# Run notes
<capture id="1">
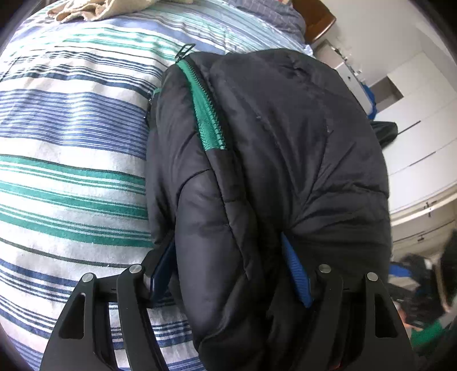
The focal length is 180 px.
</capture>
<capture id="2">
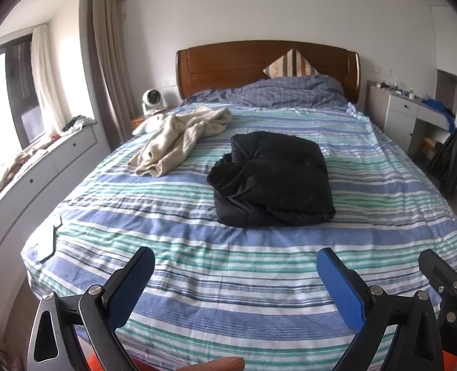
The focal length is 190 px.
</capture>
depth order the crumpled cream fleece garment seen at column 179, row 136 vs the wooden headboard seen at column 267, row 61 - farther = the wooden headboard
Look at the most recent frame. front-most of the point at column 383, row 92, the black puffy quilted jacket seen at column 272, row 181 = the black puffy quilted jacket seen at column 272, row 181
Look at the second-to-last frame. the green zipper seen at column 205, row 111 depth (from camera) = 10 cm
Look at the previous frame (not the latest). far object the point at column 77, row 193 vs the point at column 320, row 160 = the point at column 320, row 160
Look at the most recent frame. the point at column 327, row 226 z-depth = 39 cm
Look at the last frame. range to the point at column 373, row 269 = 28 cm
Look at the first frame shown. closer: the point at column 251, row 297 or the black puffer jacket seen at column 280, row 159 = the point at column 251, row 297
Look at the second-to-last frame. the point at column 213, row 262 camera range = 8 cm
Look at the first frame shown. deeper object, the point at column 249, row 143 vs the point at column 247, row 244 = the point at column 249, row 143
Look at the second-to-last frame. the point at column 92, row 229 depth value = 8 cm
